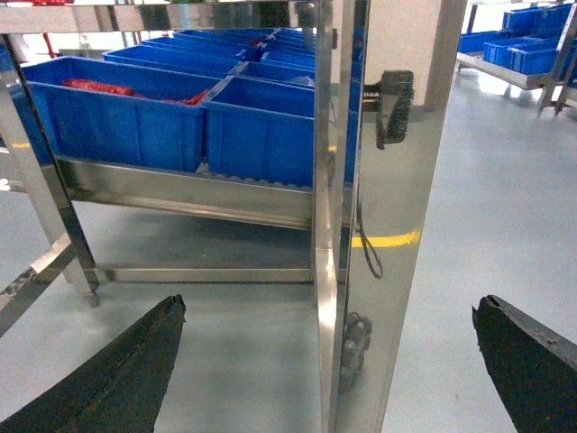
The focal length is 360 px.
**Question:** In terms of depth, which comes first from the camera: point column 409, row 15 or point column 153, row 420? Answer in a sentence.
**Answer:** Measured from the camera, the closer of point column 409, row 15 and point column 153, row 420 is point column 153, row 420.

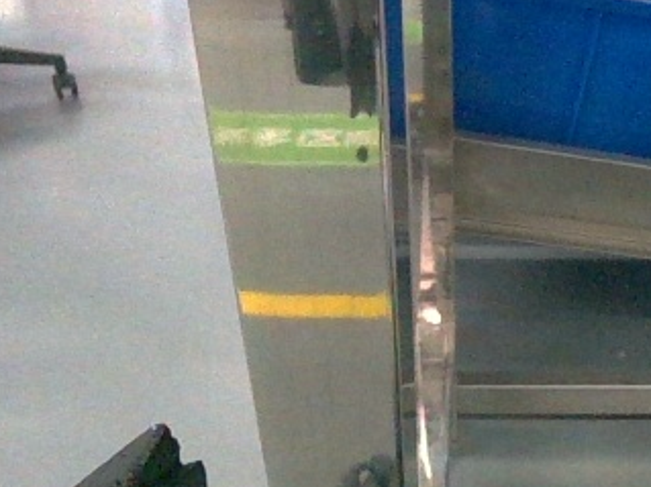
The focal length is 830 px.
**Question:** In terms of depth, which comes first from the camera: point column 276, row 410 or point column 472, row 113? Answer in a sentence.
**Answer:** Measured from the camera, the closer of point column 276, row 410 and point column 472, row 113 is point column 276, row 410.

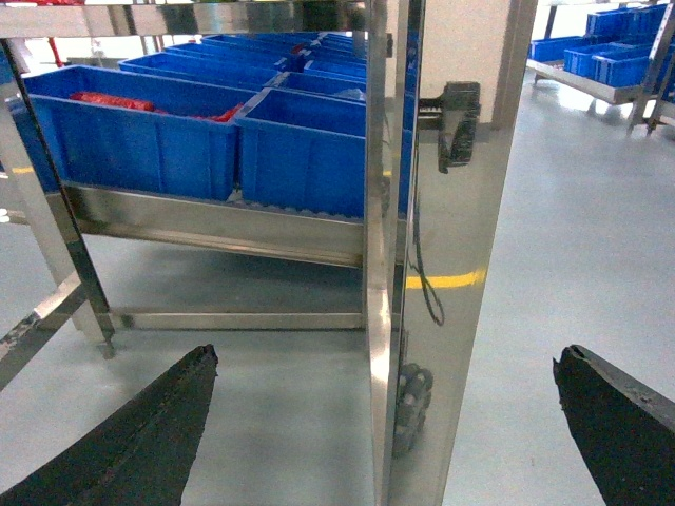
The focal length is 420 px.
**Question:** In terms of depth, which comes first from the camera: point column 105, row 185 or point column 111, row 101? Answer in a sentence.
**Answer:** Measured from the camera, the closer of point column 105, row 185 and point column 111, row 101 is point column 105, row 185.

